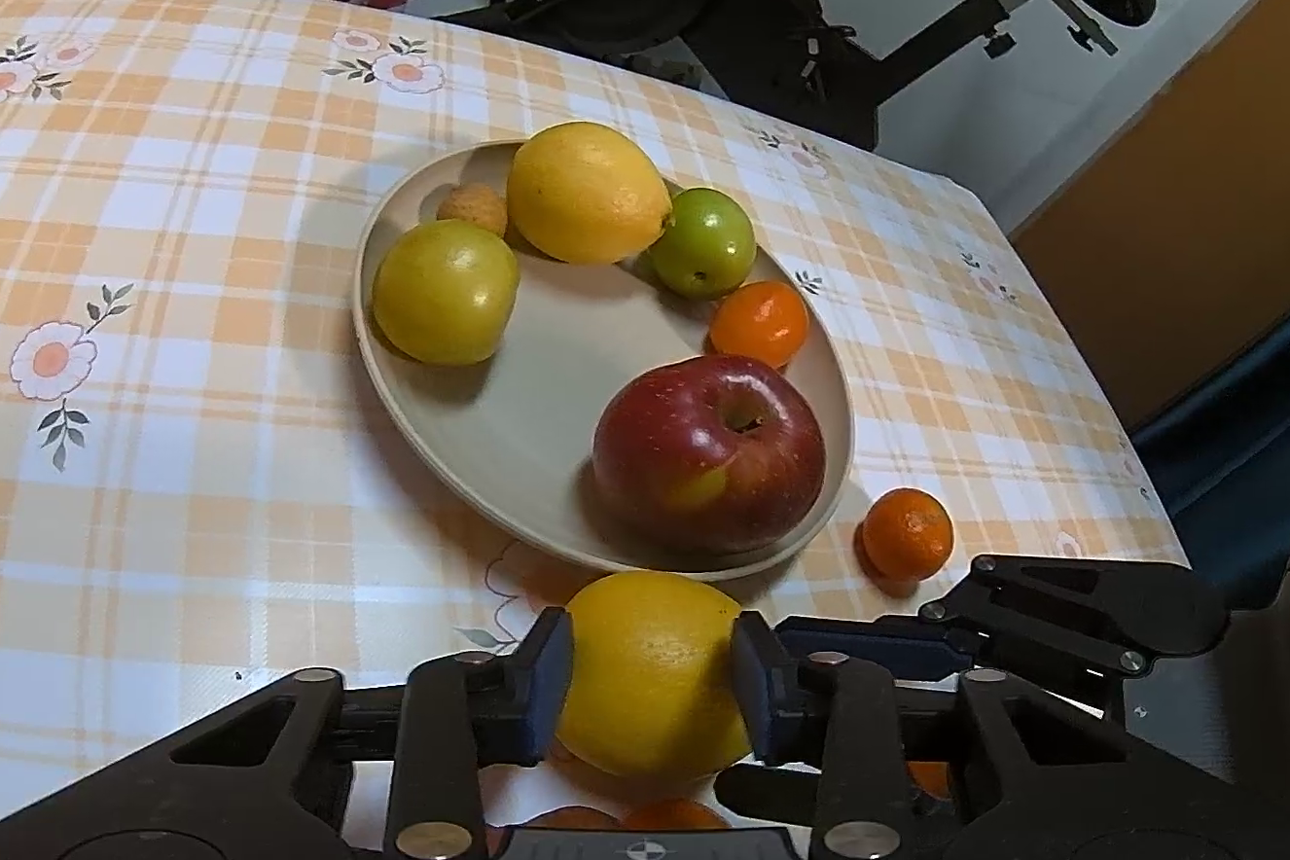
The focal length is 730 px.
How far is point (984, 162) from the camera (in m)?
1.264
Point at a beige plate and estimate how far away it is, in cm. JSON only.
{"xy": [516, 428], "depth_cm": 23.6}
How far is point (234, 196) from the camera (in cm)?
23.1
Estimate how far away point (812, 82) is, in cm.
108.0
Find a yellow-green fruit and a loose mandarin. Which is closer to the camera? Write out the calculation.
Yellow-green fruit: at (445, 292), depth ~ 20.3 cm
Loose mandarin: at (905, 533), depth ~ 26.9 cm
Comparison: 20.3 < 26.9
Closer: yellow-green fruit
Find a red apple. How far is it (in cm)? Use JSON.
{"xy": [712, 456], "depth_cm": 19.3}
